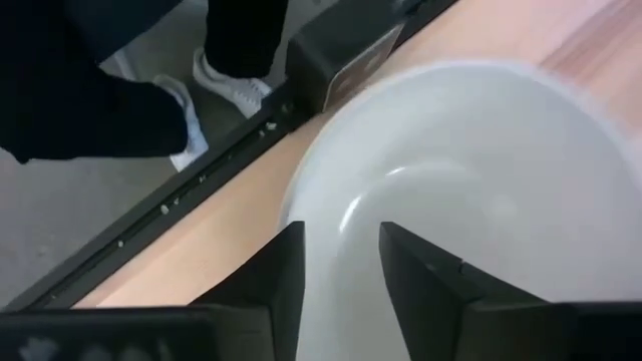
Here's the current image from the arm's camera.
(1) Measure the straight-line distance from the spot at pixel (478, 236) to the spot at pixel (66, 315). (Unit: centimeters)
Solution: 16.3 centimeters
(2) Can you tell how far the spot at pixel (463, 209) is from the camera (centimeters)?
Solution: 15.8 centimeters
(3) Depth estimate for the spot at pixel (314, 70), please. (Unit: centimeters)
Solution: 13.2 centimeters
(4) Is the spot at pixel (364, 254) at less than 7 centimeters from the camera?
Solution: no
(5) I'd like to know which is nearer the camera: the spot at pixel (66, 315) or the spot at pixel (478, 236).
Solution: the spot at pixel (66, 315)
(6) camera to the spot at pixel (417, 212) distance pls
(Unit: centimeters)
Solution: 15.8 centimeters
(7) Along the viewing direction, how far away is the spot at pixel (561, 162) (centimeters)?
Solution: 13.1 centimeters
